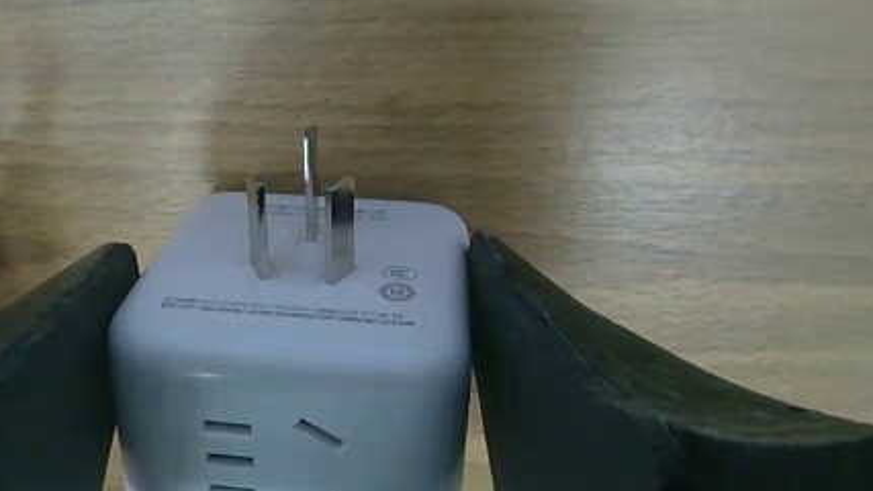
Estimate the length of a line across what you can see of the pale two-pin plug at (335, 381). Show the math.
Physical size ≈ 5.4 cm
Opposite edges: (110, 365), (469, 391)
Apparent size = √((469 - 110)² + (391 - 365)²) = 360 px
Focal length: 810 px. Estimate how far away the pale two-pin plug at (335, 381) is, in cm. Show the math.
Distance from the camera = focal length × physical size / apparent size = 810 × 5.4 / 360 = 12.2 cm
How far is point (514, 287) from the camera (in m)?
0.116
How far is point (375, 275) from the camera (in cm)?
13.4
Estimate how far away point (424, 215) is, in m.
0.155
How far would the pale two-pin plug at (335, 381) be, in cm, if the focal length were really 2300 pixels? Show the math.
Distance from the camera = focal length × physical size / apparent size = 2300 × 5.4 / 360 = 34.5 cm
